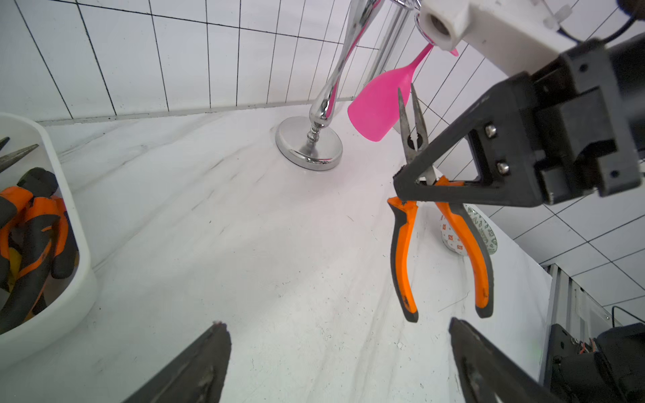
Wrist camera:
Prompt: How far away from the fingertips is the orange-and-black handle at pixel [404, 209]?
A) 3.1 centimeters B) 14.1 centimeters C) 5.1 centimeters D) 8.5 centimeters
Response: D)

